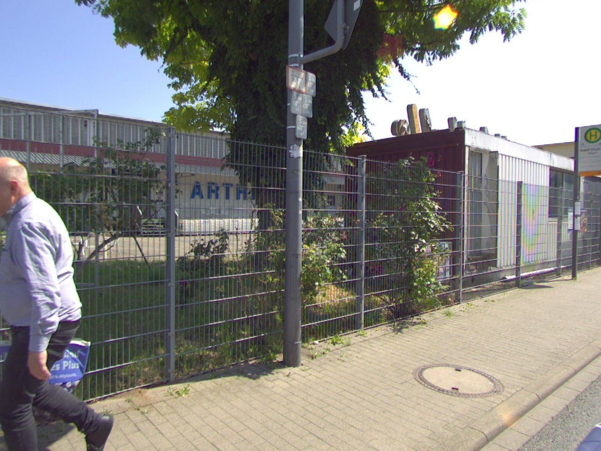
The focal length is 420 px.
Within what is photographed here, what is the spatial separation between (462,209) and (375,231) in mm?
2167

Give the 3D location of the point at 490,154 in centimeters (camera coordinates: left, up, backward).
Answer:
(-402, 146, -922)

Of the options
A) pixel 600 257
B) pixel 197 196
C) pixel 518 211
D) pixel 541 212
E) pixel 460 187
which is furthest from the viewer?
pixel 197 196

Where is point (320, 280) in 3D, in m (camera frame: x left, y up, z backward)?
(-0.35, -0.97, -7.79)

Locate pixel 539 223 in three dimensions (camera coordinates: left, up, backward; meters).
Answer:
(-5.85, 0.06, -10.77)

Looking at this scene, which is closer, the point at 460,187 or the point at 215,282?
the point at 460,187

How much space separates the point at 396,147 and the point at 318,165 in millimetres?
2328

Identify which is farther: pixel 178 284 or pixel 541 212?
pixel 541 212

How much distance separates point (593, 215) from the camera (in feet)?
39.7

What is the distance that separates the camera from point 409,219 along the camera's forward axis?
667 cm

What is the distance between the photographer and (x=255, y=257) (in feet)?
16.3

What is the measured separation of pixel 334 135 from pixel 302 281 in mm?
2611

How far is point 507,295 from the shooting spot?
7656mm

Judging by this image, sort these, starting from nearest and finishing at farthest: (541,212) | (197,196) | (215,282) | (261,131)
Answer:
(215,282)
(261,131)
(541,212)
(197,196)

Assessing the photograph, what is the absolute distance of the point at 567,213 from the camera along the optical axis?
414 inches

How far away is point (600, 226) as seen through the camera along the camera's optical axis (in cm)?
1266

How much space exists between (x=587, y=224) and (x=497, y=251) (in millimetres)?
4619

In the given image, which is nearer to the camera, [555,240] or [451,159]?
[451,159]

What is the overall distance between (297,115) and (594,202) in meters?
11.6

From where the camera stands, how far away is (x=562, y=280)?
9563 millimetres

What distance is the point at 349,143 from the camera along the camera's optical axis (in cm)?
982

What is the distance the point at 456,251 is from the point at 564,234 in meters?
6.92

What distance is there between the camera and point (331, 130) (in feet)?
25.6
